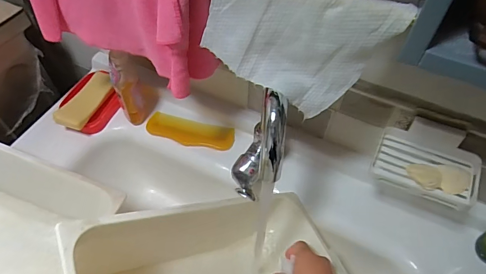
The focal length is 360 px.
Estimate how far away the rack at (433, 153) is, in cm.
46.4
